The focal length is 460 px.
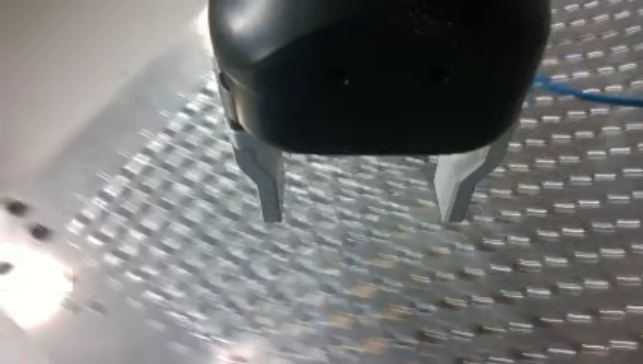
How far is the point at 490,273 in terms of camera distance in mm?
240

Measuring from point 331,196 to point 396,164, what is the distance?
1.73 inches

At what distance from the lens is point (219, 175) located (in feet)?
0.97

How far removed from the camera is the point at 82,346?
0.846 feet

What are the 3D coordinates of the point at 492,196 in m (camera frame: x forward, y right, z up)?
(0.259, 0.093, 0.000)

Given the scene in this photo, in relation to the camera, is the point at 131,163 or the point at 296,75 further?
the point at 131,163

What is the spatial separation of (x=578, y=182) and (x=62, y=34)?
406mm

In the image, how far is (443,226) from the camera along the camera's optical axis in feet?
0.84

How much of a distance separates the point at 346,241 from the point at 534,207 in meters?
0.10

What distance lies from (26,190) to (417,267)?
0.27m

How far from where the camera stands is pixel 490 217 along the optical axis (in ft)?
0.83

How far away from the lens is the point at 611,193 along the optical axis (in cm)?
24.9

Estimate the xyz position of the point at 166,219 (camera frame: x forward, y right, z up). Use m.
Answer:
(0.288, -0.100, -0.014)

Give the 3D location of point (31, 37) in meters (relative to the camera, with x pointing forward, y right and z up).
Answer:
(0.393, -0.252, 0.136)

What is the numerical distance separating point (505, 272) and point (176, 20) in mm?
311

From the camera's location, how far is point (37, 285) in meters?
0.28

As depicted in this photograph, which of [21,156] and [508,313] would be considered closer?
[508,313]

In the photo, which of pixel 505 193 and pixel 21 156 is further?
pixel 21 156

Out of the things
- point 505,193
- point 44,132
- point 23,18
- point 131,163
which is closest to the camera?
point 505,193

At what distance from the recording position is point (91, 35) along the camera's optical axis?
1.251 ft

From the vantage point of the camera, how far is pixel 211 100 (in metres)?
0.33

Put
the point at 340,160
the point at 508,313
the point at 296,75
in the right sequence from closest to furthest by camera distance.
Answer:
1. the point at 296,75
2. the point at 508,313
3. the point at 340,160

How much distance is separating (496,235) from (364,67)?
198 millimetres
